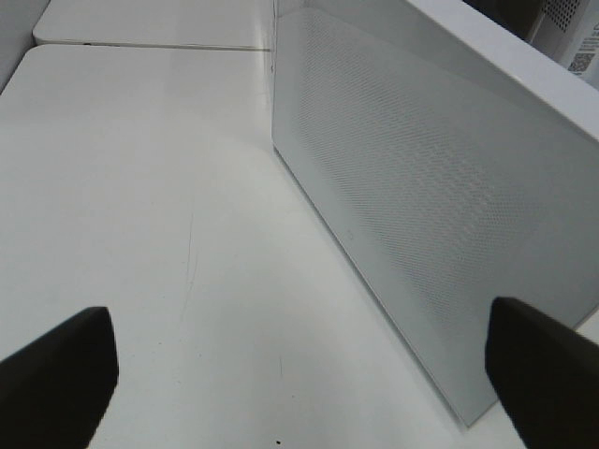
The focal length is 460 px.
<question>Does the camera see the spot at column 447, row 417 at a greater distance than the bare white bench at pixel column 140, row 187? (yes/no)</question>
<answer>no</answer>
<question>How far is the spot at column 65, row 154 from where the picture was taken?</question>
<answer>54.0 centimeters.</answer>
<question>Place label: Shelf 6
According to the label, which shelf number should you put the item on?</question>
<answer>Shelf 6</answer>
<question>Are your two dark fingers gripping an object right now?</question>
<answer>No, nothing is between them.</answer>
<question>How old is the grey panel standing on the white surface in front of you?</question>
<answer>Can't tell from a photo.</answer>
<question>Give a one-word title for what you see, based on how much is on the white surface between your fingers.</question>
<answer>Empty</answer>
<question>Find the distance between the spot at column 202, row 87 and the camera.</question>
<answer>64.0 centimeters.</answer>
